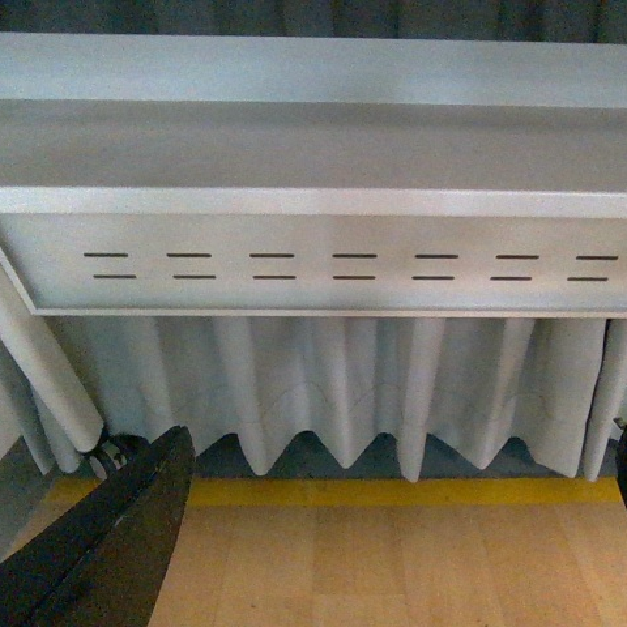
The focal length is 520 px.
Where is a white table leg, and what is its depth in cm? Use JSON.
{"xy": [21, 333], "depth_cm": 57.3}
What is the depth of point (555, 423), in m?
0.746
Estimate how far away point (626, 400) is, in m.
0.781
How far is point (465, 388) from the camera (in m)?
0.769
